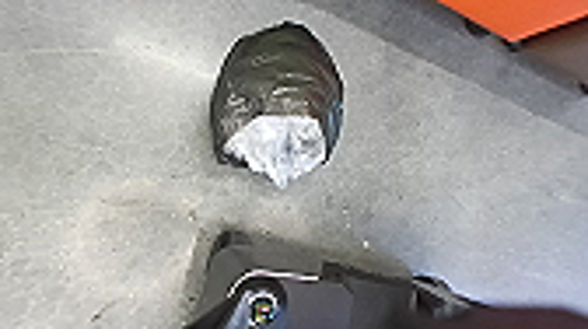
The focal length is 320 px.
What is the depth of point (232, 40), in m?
0.81
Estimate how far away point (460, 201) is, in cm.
107.7
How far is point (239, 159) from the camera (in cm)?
72.7
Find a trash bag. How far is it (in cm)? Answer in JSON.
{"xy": [278, 106], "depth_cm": 56.5}
